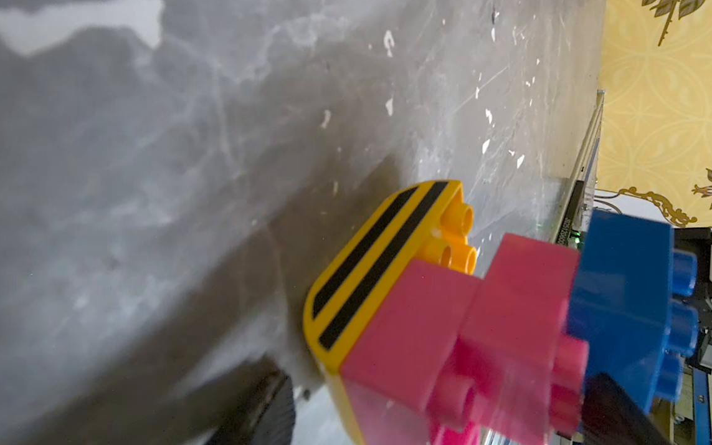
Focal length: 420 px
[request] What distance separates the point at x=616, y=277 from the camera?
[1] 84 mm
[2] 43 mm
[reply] [1]
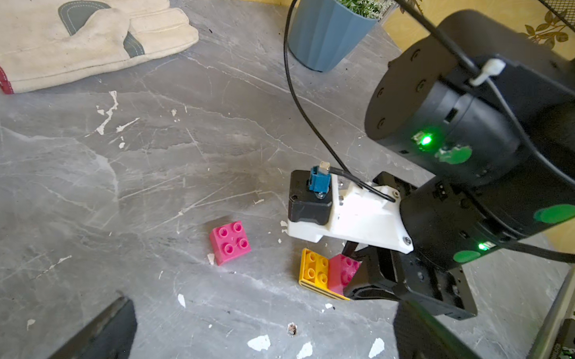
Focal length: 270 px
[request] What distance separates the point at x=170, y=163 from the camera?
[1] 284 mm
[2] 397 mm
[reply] [1]
